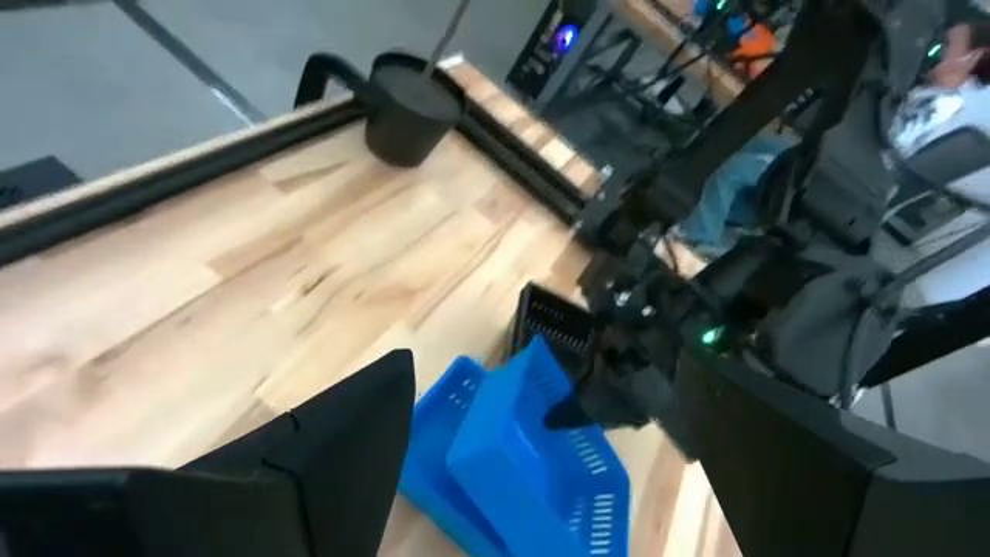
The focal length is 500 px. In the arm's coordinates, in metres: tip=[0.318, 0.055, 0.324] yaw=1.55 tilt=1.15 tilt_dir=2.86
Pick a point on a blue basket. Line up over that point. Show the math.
Blue basket: pixel (523, 495)
Going straight down, the gripper lands: below the picture
Offset right in the picture ≈ 0.125 m
Offset up in the picture ≈ 0.058 m
Picture right, in the arm's axes = (cos(yaw), sin(yaw)) = (cos(1.55), sin(1.55)) = (0.021, 1.000)
Picture up, in the arm's axes = (-sin(yaw), cos(yaw)) = (-1.000, 0.021)
Move = offset right × picture right + offset up × picture up = 0.125 × (0.021, 1.000) + 0.058 × (-1.000, 0.021) = (-0.055, 0.126) m
Target = tip + move = (0.318, 0.055) + (-0.055, 0.126) = (0.263, 0.181) m
Length of the move = √((-0.055)² + 0.126²) = 0.137 m
Lined up before moving (within 0.02 m)? 0.137 ≥ 0.02, so no
